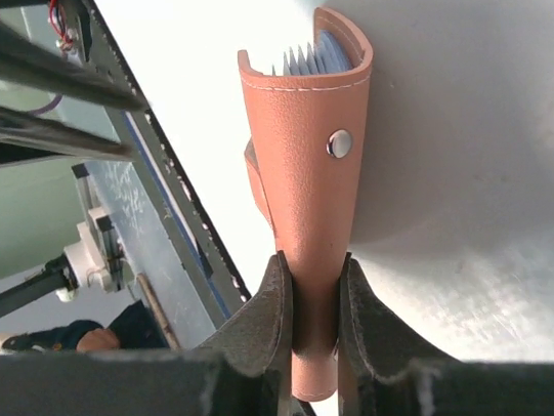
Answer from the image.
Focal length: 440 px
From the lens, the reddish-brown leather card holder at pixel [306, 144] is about 10 cm away.
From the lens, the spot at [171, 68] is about 31 cm away.
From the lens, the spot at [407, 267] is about 17 cm away.
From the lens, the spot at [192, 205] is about 38 cm away.
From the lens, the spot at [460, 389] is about 3 cm away.
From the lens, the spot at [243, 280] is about 34 cm away.
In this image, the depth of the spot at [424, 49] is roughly 12 cm.
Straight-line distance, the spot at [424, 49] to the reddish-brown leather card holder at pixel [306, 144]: 5 cm.
